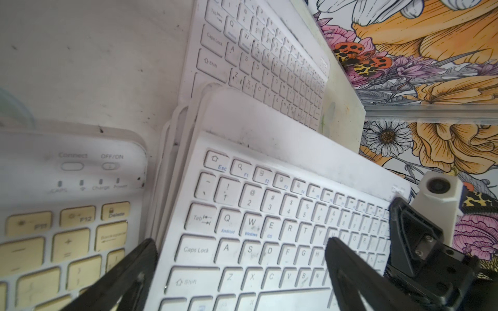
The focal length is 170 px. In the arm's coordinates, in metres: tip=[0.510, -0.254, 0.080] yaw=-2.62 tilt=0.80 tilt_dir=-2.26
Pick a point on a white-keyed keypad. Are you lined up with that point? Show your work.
White-keyed keypad: pixel (282, 228)
Spot straight below the gripper: (224, 233)
Gap right in the picture ≈ 0.044 m
Gap up in the picture ≈ -0.012 m, ignoring height (the point only appears above the landing spot because of the viewpoint)
Picture right, in the arm's axes = (cos(yaw), sin(yaw)) = (cos(-2.62), sin(-2.62)) = (-0.867, -0.498)
Picture up, in the arm's axes = (-sin(yaw), cos(yaw)) = (0.498, -0.867)
Move = gap right · picture right + gap up · picture up = 0.044 · (-0.867, -0.498) + (-0.012) · (0.498, -0.867) = (-0.044, -0.012) m
Goal = tip + move = (0.510, -0.254) + (-0.044, -0.012) = (0.466, -0.266) m
Length of the move = √((-0.044)² + (-0.012)²) = 0.046 m
Lined up (within 0.02 m)? 0.046 ≥ 0.02, so no
